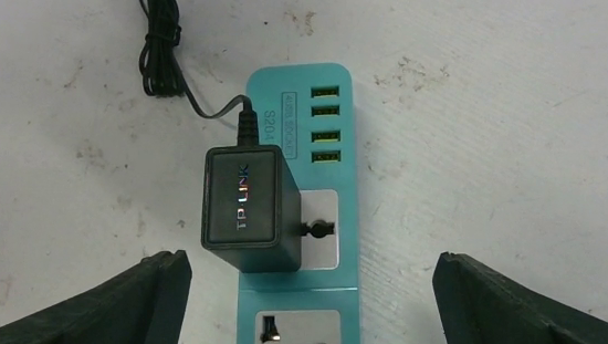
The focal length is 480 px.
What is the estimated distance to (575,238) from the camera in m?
0.21

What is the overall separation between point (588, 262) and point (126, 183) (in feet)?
0.74

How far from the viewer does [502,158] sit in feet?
0.75

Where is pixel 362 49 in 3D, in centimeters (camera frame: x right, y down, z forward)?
(3.1, -6.5, 25.9)

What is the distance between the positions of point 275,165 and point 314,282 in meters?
0.06

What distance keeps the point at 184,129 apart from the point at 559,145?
188 millimetres

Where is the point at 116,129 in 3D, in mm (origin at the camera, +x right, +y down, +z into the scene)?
(-100, -22, 261)

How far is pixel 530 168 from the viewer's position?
8.85 inches

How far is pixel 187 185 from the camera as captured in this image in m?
0.24

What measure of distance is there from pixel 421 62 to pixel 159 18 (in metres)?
0.14

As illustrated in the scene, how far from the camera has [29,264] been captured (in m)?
0.24

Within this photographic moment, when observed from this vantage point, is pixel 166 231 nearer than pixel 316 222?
No

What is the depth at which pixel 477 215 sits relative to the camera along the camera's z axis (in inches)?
8.67

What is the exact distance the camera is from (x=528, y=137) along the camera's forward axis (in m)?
0.23

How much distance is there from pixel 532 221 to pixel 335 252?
0.314 feet

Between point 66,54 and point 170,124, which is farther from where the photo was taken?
point 66,54

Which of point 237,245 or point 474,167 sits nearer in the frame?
point 237,245

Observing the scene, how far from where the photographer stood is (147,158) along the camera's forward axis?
25.3 cm

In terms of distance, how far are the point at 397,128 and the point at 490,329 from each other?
0.15 m

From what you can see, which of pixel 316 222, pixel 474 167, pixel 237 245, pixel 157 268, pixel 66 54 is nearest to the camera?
pixel 157 268

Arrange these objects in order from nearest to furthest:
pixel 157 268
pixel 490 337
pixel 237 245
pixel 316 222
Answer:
pixel 490 337 → pixel 157 268 → pixel 237 245 → pixel 316 222

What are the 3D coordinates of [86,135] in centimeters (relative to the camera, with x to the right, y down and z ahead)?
(-11.7, -1.9, 26.3)

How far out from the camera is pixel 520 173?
225mm
